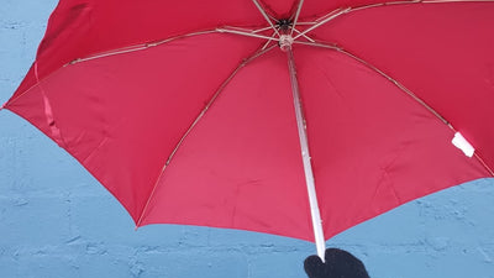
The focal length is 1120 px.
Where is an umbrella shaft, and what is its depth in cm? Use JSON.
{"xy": [305, 156], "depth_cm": 185.3}
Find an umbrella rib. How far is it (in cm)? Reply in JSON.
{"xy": [390, 4], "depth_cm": 178.7}
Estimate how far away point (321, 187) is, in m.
1.92
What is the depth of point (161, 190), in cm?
189.4
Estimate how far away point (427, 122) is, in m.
1.90
